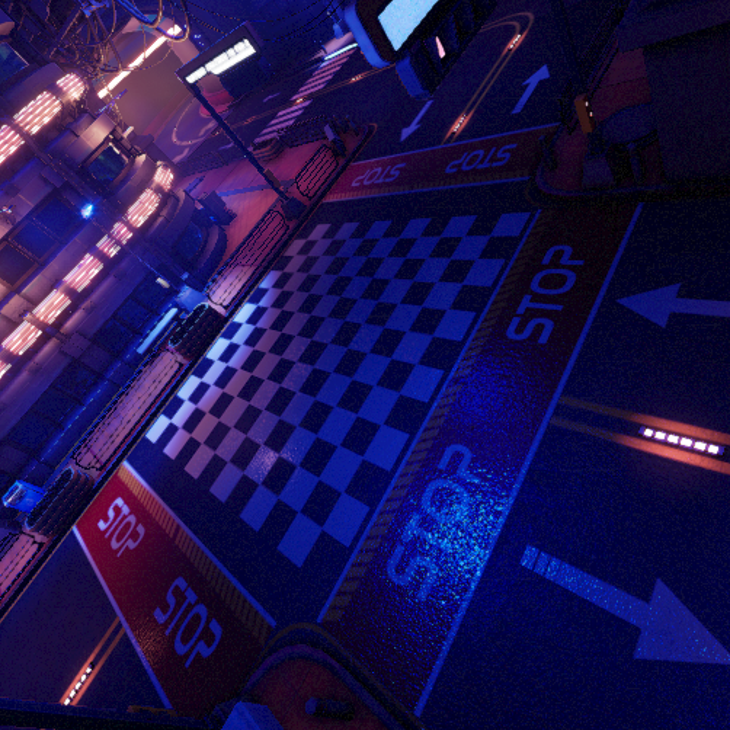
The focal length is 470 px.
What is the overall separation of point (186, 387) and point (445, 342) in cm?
1099

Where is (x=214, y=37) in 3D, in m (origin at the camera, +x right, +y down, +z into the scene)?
(-14.30, -31.27, 42.34)

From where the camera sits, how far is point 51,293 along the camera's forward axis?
59.3ft

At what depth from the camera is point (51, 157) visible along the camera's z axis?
689 inches

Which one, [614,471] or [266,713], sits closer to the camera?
[266,713]

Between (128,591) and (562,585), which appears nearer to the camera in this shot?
(562,585)

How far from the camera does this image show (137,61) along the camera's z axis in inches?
2823

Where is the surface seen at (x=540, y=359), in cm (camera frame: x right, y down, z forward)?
(383, -14, 1012)

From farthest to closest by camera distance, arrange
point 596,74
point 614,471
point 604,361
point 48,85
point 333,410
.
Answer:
point 48,85 > point 596,74 > point 333,410 > point 604,361 > point 614,471

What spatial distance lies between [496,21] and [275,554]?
2599cm

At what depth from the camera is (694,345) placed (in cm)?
848

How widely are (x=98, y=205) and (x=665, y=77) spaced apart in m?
19.6

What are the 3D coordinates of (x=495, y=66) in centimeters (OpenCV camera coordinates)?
(573, -1314, 1949)

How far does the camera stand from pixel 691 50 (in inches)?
318

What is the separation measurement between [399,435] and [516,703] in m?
5.34

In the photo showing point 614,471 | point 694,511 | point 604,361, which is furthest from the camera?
point 604,361

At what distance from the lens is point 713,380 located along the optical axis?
799 cm

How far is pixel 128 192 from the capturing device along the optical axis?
19.7 meters

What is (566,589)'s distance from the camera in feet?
24.9

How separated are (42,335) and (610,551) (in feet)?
65.6

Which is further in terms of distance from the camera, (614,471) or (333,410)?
(333,410)

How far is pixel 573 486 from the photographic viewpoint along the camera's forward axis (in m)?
8.34

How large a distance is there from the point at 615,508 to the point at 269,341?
12.2 meters
